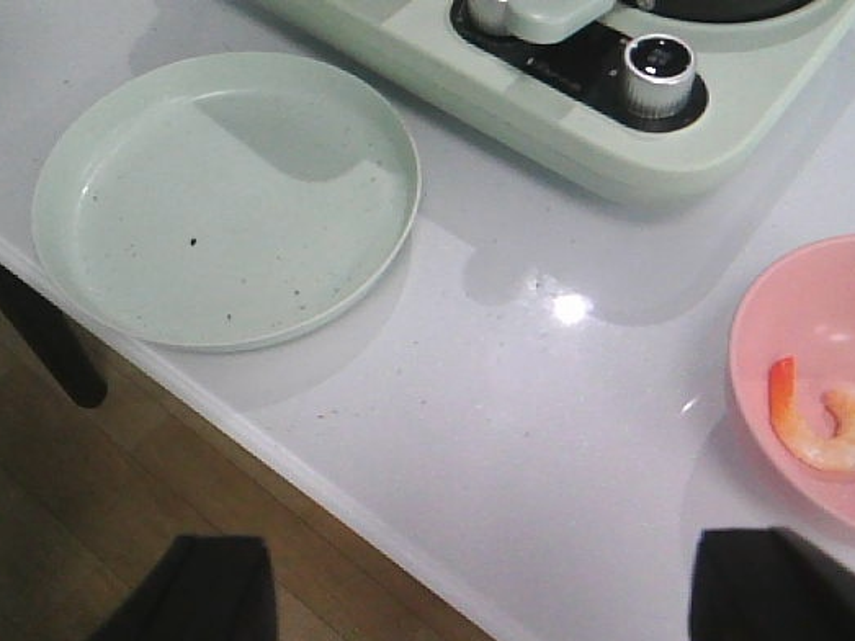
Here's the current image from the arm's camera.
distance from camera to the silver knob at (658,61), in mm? 350
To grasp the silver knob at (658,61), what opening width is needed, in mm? 30
